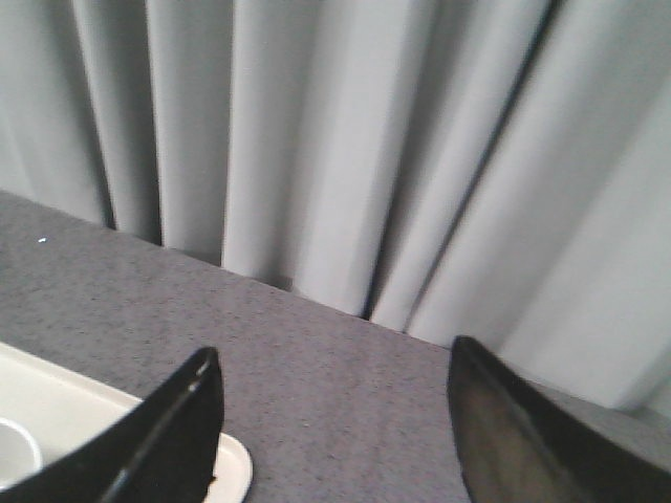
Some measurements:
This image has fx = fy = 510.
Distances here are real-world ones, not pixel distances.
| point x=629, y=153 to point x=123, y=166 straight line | 53.8 centimeters |
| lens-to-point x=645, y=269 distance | 49.7 centimeters |
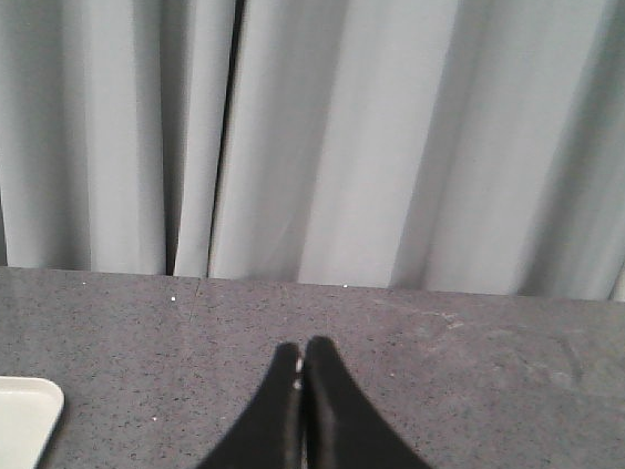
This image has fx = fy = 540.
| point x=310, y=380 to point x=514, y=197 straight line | 63.5 centimeters |
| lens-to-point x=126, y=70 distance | 56.4 centimeters |
